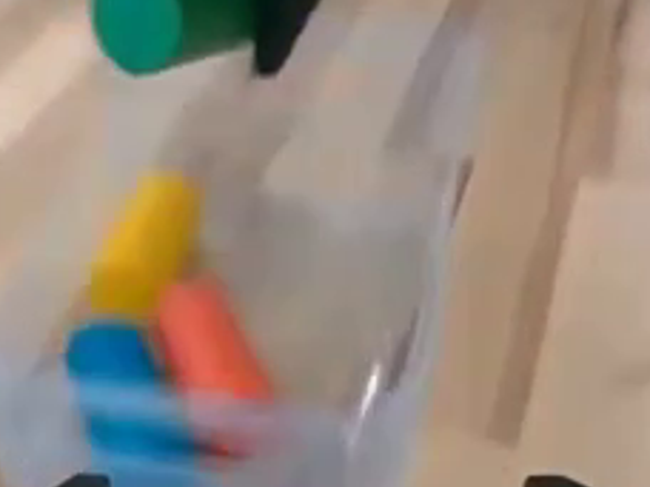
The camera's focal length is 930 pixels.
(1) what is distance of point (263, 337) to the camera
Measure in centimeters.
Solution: 33.6 cm
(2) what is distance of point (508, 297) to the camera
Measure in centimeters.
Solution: 35.2 cm
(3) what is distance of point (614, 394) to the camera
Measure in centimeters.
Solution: 31.4 cm
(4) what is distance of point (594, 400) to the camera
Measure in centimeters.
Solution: 31.2 cm
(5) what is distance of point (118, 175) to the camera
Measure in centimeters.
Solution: 42.1 cm
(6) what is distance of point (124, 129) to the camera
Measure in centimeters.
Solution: 45.2 cm
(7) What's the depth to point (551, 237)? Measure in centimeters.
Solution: 38.0 cm
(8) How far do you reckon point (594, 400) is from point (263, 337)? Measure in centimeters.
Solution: 11.6 cm
